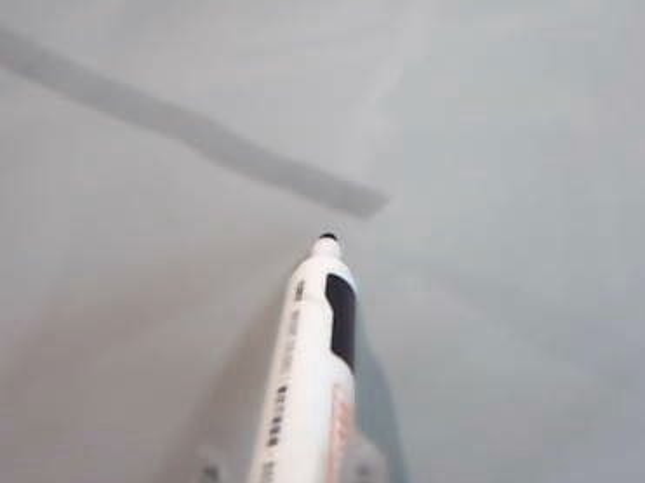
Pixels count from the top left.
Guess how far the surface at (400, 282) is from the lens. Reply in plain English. About 20.7cm.
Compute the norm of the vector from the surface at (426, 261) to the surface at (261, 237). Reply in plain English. Roughly 4.4cm.
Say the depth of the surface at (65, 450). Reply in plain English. 24.8cm or so.
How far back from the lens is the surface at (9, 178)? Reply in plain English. That's 22.0cm.
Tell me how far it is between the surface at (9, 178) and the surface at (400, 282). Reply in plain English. ~11.0cm
